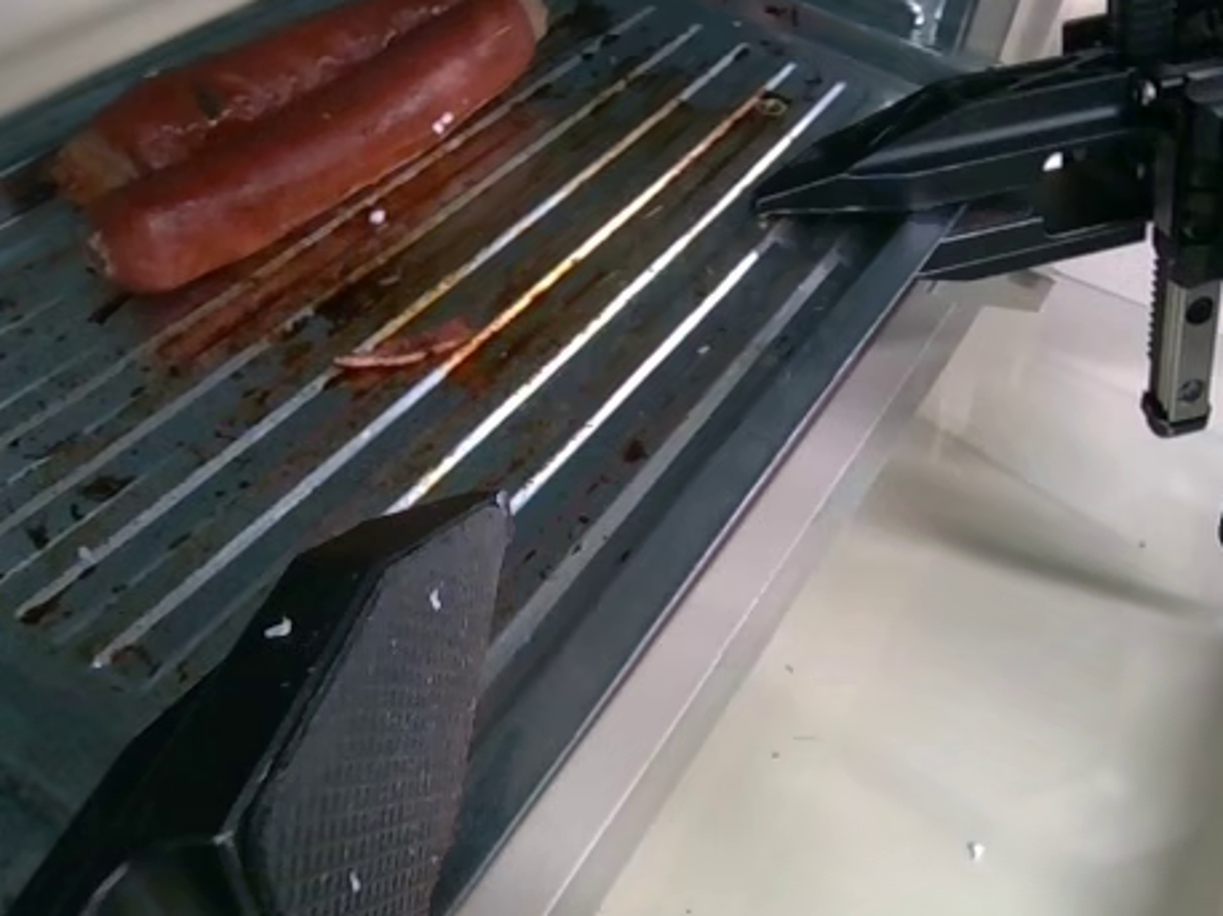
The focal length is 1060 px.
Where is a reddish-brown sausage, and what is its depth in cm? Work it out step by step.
Pixel: (198, 214)
Edges: (305, 101), (354, 192)
Apparent span = √((354 − 305)² + (192 − 101)²) = 103 px
Actual span ≈ 1.8 cm
Depth = focal length × actual span / apparent span = 1060 × 1.8 / 103 = 18.5 cm
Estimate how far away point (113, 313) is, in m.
0.169
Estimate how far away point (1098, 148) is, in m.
0.183
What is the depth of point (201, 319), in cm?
17.0
